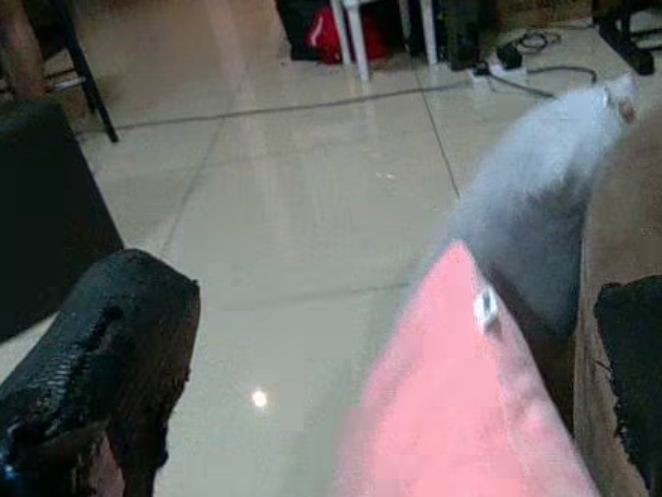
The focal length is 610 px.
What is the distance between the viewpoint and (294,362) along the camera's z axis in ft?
2.819

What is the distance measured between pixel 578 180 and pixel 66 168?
35.94 inches

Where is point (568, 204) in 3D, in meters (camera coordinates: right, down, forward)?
(0.165, -0.030, 0.418)

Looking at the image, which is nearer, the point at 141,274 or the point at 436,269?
the point at 141,274

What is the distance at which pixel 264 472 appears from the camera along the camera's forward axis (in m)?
0.722

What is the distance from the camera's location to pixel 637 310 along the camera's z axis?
0.088m

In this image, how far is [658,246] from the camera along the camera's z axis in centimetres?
27.7

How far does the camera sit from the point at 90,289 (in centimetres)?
8.2

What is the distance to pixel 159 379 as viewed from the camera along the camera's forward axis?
0.267ft

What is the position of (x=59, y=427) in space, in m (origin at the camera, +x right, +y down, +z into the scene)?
(-0.027, 0.018, 0.062)

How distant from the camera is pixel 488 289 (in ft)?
1.183

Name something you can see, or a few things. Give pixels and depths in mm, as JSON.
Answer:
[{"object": "pink pillow", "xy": [472, 479], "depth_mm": 244}]

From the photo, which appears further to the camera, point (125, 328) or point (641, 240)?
point (641, 240)

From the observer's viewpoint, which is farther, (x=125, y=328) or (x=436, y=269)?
(x=436, y=269)

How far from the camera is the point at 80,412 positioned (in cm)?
6.4

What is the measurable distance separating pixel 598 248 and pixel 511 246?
5.80 inches

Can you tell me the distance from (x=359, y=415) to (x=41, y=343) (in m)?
0.307
